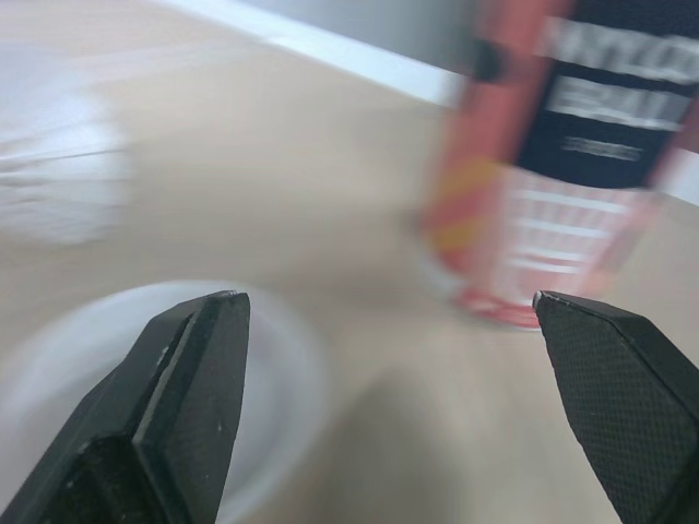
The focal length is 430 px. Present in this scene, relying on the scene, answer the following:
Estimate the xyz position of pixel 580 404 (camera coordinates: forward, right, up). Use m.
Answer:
(0.082, 0.045, -0.028)

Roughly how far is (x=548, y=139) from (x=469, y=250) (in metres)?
0.042

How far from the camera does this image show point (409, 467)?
0.101 metres

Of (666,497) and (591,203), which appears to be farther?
(591,203)

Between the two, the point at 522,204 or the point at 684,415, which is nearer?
the point at 684,415

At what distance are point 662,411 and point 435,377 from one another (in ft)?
0.222

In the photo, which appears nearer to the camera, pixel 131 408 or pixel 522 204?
pixel 131 408

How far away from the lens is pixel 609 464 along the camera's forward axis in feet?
0.239

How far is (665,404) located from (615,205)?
0.235ft

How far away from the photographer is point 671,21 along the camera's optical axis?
92 millimetres

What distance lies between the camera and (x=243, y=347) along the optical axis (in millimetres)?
93

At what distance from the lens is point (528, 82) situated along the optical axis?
107 mm

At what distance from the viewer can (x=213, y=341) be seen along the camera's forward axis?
74 mm

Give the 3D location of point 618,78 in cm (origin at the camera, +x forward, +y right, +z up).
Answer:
(9.9, 6.3, 4.3)

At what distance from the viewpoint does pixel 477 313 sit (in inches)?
5.71

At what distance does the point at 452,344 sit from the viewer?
135 millimetres

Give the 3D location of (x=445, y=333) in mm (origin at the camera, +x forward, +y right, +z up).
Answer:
(138, 30, -23)

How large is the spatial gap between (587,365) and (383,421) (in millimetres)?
52

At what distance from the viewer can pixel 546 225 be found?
12.2 centimetres

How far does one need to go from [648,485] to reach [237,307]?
0.077 m

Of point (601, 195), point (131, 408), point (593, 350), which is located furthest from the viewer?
point (601, 195)

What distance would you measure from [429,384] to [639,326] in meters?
0.061

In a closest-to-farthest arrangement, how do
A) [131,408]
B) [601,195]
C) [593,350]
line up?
[131,408]
[593,350]
[601,195]
